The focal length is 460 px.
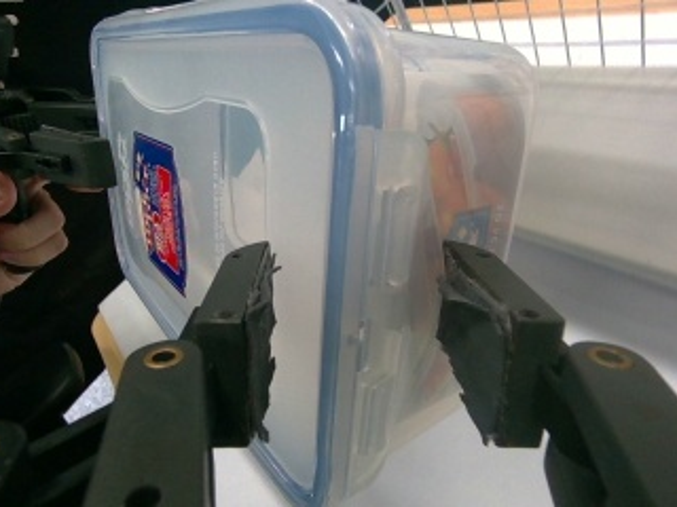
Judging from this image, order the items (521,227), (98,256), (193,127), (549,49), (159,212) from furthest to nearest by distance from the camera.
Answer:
(98,256)
(549,49)
(521,227)
(159,212)
(193,127)

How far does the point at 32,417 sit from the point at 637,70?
558 mm

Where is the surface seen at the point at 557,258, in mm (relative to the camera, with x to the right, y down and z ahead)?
(132, 3, 284)

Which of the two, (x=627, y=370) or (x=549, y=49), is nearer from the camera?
(x=627, y=370)

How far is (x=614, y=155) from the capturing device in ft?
0.965

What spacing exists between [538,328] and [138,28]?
0.607ft

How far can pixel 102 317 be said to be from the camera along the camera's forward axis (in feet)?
1.657

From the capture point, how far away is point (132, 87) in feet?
0.654

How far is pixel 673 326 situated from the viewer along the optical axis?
23.2cm

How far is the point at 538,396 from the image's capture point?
0.075 meters

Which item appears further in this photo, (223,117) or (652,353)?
(652,353)

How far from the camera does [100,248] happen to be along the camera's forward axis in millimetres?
1244

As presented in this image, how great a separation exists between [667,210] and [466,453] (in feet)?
0.557

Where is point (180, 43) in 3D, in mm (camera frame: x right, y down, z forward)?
(-54, -72, 154)

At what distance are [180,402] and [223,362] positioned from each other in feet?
0.047

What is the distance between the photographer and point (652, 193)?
0.266 meters

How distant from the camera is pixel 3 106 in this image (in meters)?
0.242
